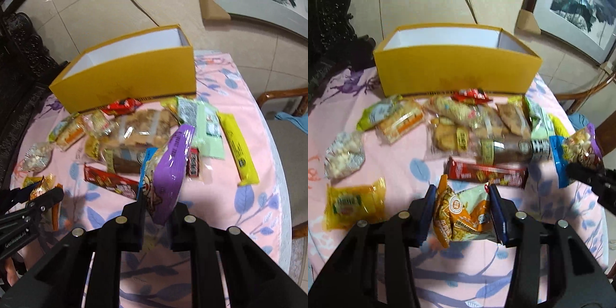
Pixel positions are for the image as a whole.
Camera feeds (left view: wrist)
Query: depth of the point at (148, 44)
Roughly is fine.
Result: 35 cm
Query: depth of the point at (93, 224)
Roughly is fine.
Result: 20 cm
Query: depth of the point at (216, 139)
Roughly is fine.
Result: 21 cm
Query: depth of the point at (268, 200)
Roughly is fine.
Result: 15 cm
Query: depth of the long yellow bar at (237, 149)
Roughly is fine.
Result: 19 cm
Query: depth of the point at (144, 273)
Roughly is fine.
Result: 15 cm
